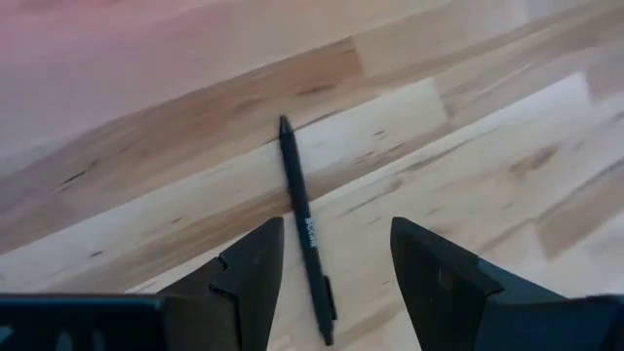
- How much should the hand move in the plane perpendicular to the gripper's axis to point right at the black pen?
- 8 mm left and 71 mm down.
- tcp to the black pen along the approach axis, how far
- Roughly 68 mm ahead of the tips.
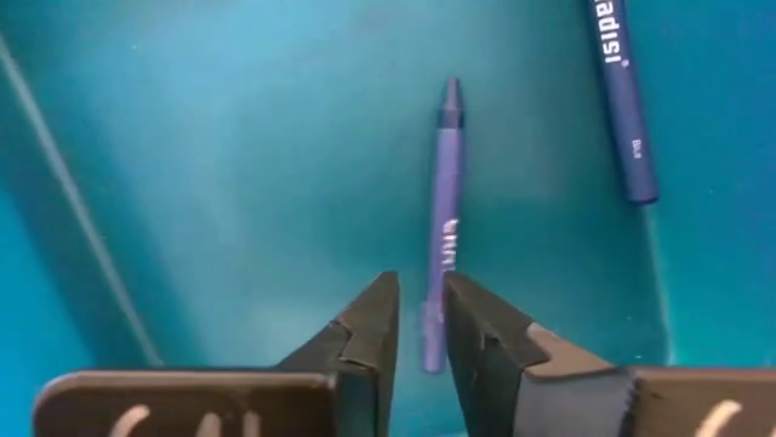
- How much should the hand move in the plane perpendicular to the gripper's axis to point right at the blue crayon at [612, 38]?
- 46 mm right and 65 mm up.
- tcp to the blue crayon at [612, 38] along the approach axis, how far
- Roughly 11 mm ahead of the tips.
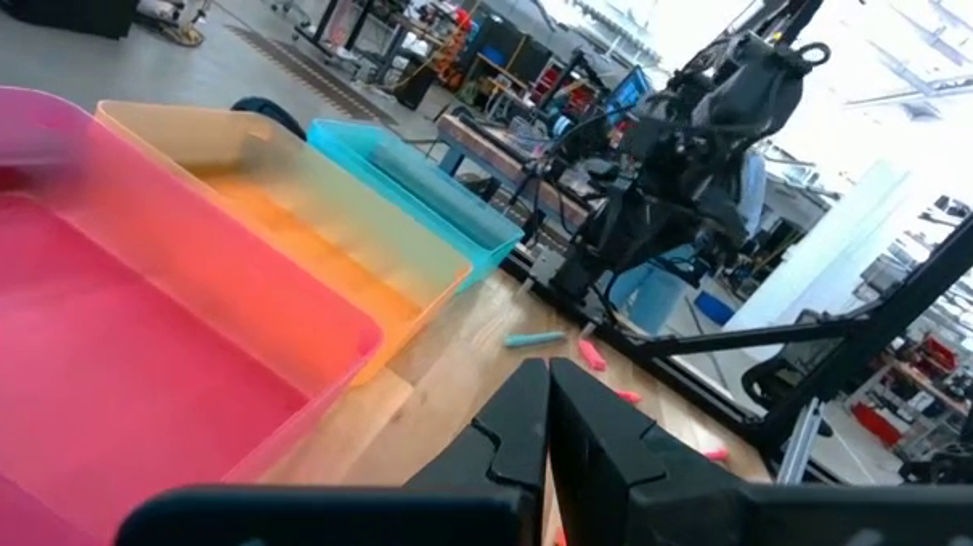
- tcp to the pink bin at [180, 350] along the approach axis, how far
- Roughly 172 mm ahead of the tips.
